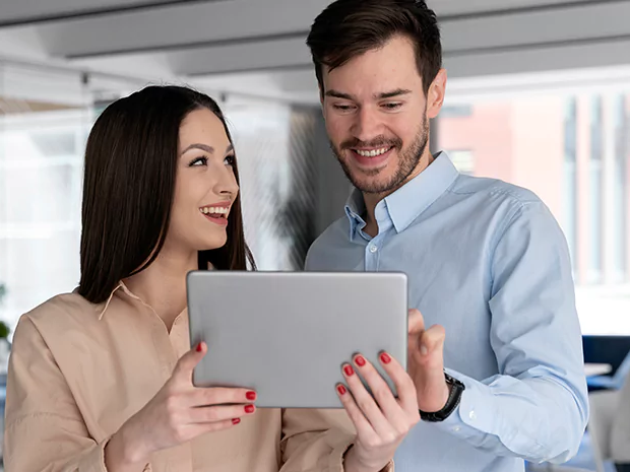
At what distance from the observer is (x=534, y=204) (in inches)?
74.9

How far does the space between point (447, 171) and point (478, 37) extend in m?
4.51

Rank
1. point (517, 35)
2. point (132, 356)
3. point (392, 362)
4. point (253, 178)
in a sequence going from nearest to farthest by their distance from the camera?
point (392, 362) < point (132, 356) < point (517, 35) < point (253, 178)

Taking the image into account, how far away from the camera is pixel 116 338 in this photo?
171cm

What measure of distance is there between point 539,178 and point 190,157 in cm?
741

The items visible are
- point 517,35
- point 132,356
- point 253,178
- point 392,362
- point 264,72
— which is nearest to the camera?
point 392,362

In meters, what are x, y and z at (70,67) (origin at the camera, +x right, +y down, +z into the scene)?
(-1.86, -1.28, 7.41)

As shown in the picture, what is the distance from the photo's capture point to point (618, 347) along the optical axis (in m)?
7.81

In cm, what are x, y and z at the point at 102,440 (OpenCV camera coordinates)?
(-35, 34, 162)

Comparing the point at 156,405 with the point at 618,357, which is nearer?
the point at 156,405

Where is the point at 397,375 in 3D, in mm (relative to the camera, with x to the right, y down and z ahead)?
(114, 192, 1349)

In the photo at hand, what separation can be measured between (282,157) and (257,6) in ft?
12.7

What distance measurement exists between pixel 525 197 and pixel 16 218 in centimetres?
573

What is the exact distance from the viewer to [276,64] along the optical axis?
7287 mm

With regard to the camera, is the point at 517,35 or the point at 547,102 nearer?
the point at 517,35

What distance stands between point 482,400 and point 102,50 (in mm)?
5609

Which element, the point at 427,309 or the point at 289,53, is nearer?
the point at 427,309

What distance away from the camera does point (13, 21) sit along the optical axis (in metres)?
5.79

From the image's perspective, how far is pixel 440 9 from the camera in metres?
5.58

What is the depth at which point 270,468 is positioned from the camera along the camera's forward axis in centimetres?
173

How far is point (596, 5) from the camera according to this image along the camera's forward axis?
5.59 meters

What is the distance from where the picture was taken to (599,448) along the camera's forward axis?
205 inches

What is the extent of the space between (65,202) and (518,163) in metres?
4.07
